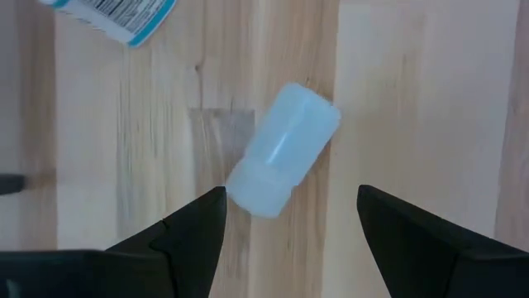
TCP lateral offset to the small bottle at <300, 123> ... Right 0.6 centimeters.
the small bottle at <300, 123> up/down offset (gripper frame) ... Up 2.3 centimeters.
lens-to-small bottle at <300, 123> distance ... 13.2 centimeters.
